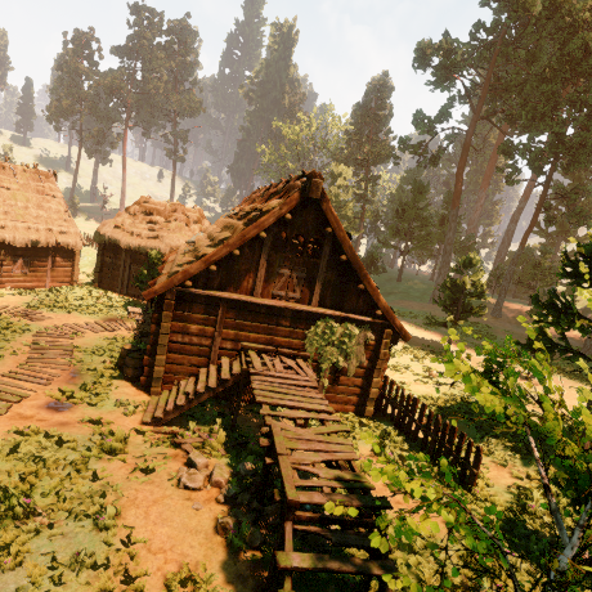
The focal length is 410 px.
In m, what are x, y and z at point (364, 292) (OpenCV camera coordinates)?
(2.41, -0.09, 14.99)

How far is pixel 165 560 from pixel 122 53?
8213 centimetres

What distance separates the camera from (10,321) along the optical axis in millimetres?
18306

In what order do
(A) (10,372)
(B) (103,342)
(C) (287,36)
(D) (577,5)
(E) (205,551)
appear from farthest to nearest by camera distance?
(C) (287,36), (D) (577,5), (B) (103,342), (A) (10,372), (E) (205,551)

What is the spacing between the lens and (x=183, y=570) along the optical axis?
21.6 feet

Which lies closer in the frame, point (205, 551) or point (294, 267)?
point (205, 551)

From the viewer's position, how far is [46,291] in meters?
24.2

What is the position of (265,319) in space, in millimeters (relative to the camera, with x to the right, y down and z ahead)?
(-1067, 827, 13928)

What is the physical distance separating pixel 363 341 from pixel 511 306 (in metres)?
31.0

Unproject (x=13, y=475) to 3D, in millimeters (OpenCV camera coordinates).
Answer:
(-5720, 3633, 7758)

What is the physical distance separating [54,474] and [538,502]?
37.1 feet

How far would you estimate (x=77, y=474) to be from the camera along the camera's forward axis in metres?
8.31

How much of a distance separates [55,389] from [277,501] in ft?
31.2

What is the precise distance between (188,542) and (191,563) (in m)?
0.41

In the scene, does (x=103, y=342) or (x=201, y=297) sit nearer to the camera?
(x=201, y=297)

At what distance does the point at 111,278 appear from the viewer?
1050 inches

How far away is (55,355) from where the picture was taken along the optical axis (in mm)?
14464

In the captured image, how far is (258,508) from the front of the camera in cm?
794

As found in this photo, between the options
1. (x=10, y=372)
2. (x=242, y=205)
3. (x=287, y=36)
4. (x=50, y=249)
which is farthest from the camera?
(x=287, y=36)

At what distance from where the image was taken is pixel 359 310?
49.5 feet

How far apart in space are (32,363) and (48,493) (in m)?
7.45

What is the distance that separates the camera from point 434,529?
3.75m
